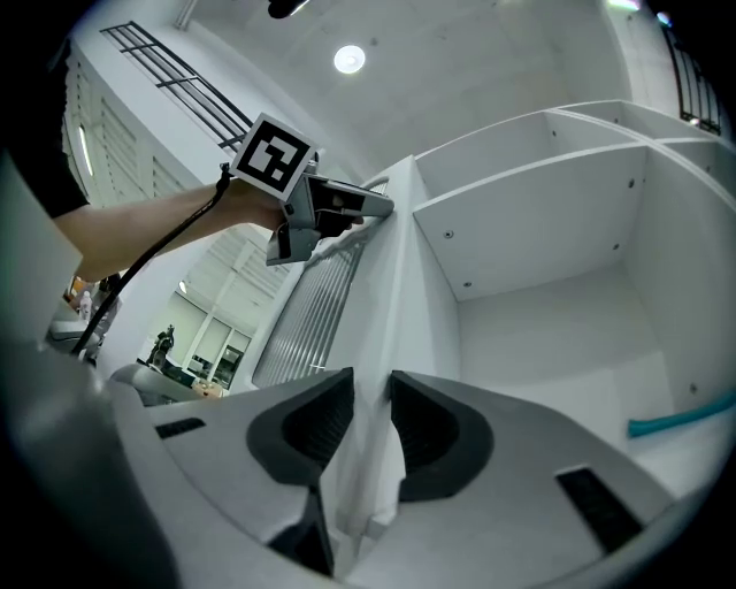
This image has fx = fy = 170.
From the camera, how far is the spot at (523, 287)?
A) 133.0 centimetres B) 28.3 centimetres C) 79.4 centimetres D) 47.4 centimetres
B
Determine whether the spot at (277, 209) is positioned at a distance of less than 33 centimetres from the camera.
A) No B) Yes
B
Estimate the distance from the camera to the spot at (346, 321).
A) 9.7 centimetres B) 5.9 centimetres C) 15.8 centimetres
C
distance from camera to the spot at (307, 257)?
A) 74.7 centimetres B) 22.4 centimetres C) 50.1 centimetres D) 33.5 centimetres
B
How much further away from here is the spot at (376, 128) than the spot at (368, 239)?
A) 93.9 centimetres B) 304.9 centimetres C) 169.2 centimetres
B
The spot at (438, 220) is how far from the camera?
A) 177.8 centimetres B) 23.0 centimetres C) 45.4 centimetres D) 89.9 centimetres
B
